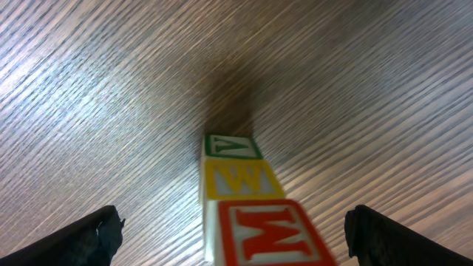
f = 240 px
Q1. How far must the arm move sideways so the gripper is aligned with the red-faced cube, in cm?
A1. 1.0 right

